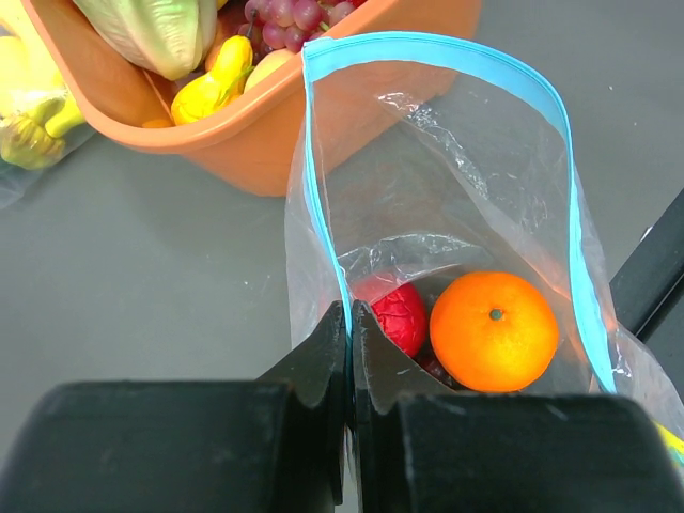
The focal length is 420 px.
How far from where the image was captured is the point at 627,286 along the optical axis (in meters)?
0.305

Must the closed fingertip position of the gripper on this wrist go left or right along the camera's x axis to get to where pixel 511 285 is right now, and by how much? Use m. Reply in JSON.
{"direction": "right", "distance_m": 0.096}

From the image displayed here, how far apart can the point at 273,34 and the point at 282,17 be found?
0.016 meters

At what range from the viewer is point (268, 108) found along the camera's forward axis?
0.671 feet

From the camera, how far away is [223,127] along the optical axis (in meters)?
0.199

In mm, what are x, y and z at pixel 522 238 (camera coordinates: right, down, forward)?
(131, -14, 313)

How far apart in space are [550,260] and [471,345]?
0.114 m

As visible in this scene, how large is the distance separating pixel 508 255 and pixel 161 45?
29.5 cm

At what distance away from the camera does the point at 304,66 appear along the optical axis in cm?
17.1

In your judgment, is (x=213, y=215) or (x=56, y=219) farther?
(x=56, y=219)

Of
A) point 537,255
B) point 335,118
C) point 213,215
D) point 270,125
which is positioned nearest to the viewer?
point 270,125

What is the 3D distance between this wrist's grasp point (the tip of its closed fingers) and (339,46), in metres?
0.111

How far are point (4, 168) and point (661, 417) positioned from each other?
569 millimetres

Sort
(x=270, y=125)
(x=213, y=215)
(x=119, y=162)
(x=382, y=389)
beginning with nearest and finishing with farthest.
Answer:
(x=382, y=389) → (x=270, y=125) → (x=213, y=215) → (x=119, y=162)

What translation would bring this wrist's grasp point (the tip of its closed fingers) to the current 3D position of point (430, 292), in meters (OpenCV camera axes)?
(0.058, 0.006, 0.148)

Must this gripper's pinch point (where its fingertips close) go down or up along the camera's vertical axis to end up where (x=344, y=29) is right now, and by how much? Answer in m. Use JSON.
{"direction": "up", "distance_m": 0.124}

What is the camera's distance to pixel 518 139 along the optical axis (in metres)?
0.328

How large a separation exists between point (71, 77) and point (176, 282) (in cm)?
19.4

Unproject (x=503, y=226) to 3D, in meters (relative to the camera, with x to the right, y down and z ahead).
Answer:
(0.119, -0.024, 0.316)

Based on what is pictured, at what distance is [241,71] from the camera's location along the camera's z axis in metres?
0.296

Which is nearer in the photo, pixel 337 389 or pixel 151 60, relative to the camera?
pixel 337 389

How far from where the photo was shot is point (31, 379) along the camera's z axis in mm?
388

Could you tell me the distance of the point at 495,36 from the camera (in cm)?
35.1

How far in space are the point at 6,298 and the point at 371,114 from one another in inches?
15.61

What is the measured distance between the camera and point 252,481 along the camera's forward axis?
0.031 m

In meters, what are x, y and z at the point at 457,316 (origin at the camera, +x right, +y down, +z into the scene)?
(0.066, 0.035, 0.248)

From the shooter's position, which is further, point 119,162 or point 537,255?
point 119,162
